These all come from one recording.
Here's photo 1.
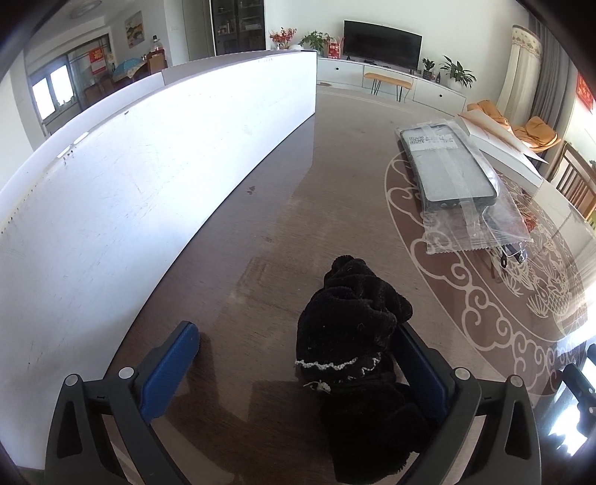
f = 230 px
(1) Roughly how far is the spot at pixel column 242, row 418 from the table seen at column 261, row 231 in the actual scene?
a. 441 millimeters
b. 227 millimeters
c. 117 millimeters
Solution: c
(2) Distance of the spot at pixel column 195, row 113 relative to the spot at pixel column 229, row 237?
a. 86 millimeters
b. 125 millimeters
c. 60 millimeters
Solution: a
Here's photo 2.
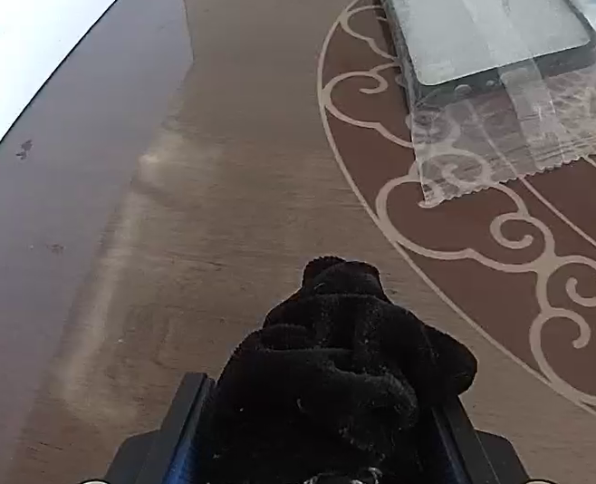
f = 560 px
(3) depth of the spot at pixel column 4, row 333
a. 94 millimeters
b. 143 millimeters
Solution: b
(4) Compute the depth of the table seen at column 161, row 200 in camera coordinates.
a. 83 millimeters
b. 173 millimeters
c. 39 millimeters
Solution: b
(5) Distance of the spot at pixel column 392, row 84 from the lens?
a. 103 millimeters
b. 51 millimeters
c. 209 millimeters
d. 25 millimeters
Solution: c
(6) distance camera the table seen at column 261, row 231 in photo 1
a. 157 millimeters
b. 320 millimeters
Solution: a
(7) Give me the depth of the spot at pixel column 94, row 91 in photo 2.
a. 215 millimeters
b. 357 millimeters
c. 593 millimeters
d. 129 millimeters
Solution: a
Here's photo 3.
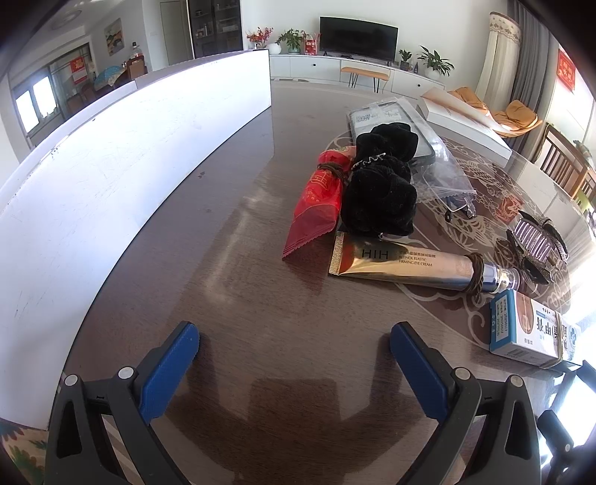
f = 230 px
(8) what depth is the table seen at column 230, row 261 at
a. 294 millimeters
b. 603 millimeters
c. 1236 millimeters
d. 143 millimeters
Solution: d
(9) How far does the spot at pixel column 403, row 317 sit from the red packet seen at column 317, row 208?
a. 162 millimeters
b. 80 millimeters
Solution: b
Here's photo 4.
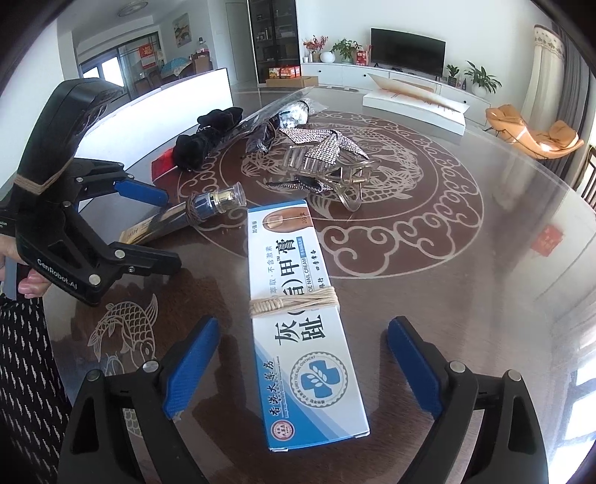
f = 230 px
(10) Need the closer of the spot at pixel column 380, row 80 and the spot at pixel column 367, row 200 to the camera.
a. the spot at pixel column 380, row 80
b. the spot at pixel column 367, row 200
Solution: b
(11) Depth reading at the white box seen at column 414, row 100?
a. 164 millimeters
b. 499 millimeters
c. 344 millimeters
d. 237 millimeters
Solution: c
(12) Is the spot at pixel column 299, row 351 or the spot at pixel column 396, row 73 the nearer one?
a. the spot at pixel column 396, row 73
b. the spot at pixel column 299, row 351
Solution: b
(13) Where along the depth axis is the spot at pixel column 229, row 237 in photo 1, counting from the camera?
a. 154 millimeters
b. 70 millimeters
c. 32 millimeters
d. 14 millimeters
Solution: a
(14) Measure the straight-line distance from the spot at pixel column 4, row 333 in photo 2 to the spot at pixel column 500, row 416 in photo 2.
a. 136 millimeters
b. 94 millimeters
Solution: a
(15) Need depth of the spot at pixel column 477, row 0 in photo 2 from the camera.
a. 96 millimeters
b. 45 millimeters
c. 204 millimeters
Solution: c
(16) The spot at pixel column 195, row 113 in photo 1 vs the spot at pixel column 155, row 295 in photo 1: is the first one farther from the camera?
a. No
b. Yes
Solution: a
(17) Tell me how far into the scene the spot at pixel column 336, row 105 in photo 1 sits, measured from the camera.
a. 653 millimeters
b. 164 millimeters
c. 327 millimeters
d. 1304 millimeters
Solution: c
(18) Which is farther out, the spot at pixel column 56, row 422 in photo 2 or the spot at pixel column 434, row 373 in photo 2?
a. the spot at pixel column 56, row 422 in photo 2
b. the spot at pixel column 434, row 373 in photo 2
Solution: a
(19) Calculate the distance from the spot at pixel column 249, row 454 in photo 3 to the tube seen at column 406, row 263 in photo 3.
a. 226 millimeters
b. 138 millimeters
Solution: b
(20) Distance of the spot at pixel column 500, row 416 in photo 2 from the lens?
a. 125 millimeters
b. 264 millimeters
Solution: a
